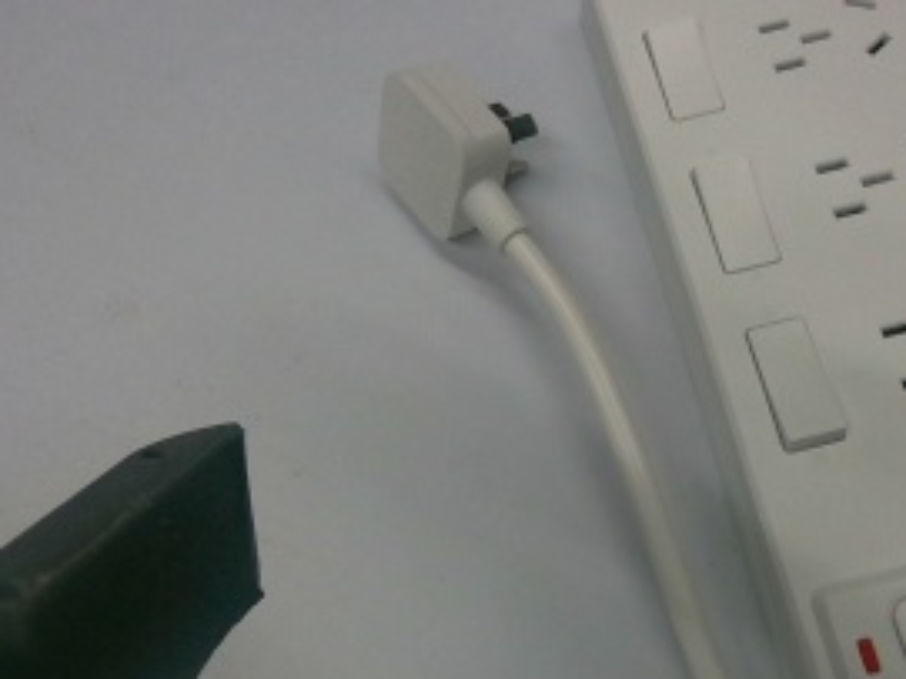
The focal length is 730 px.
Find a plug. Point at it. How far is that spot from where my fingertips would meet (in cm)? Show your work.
Where the fingertips would meet: at (594, 442), depth ≈ 11.2 cm
Plug: at (453, 135), depth ≈ 17.4 cm
Forward = object depth - fingertip depth = 17.4 - 11.2 = 6.2 cm
Right of the fingertips ≈ -2.9 cm
Down from the fingertips ≈ -7.0 cm
Distance = √(forward² + right² + down²) = √(6.2² + (-2.9)² + (-7.0)²) = 9.8 cm
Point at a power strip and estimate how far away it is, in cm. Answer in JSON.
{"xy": [890, 326], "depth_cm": 16.3}
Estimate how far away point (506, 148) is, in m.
0.183
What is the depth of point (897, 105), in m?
0.179
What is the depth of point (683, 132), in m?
0.183
